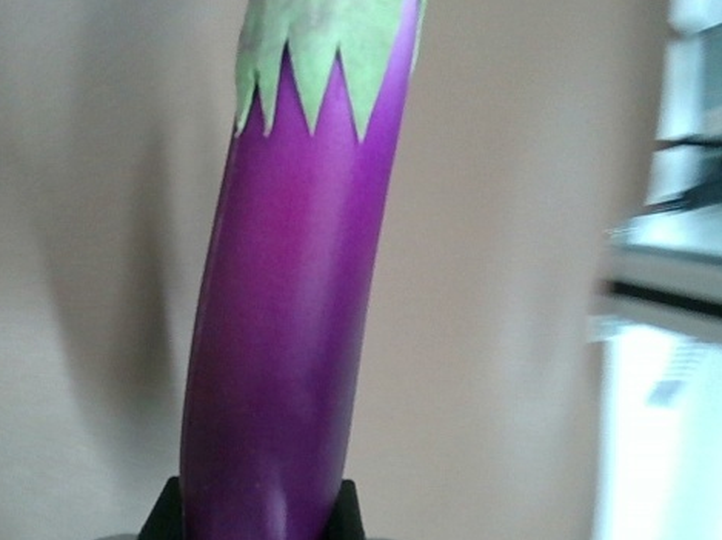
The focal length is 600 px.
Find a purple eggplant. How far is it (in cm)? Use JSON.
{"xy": [334, 10], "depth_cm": 10.3}
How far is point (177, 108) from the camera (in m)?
0.213
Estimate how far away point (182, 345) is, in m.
0.234
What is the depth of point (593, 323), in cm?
34.4
